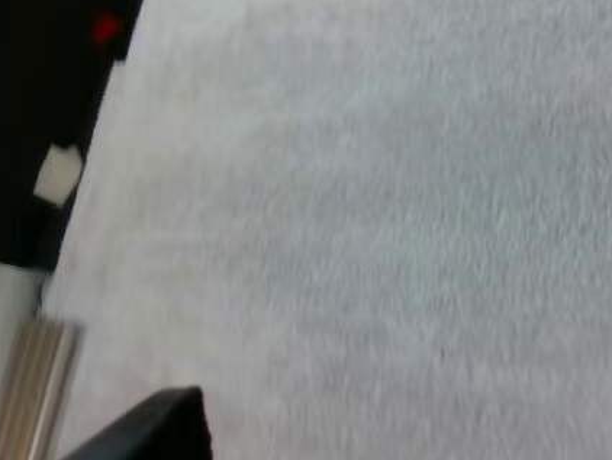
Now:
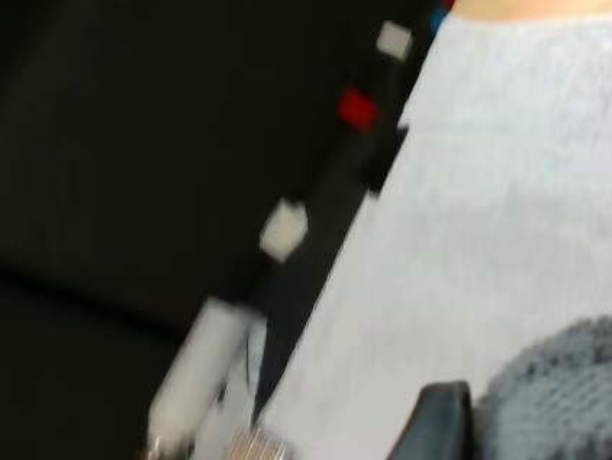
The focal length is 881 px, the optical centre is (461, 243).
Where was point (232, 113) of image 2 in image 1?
out of view
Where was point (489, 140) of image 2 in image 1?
out of view
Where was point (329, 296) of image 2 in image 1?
[91, 170]
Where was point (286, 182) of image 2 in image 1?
[49, 118]
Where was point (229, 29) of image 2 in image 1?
out of view
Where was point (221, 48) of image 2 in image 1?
out of view
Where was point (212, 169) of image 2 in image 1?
out of view
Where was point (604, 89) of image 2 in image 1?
out of view
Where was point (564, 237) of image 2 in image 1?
[300, 34]
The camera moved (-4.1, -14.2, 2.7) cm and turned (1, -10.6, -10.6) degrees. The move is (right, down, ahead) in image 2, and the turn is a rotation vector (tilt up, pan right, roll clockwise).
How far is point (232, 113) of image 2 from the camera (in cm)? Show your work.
Match in image 1: out of view, so can't triangulate
Depth ≈ 121.4 cm
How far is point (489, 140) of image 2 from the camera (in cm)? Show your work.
Match in image 1: out of view, so can't triangulate
Depth ≈ 72.2 cm
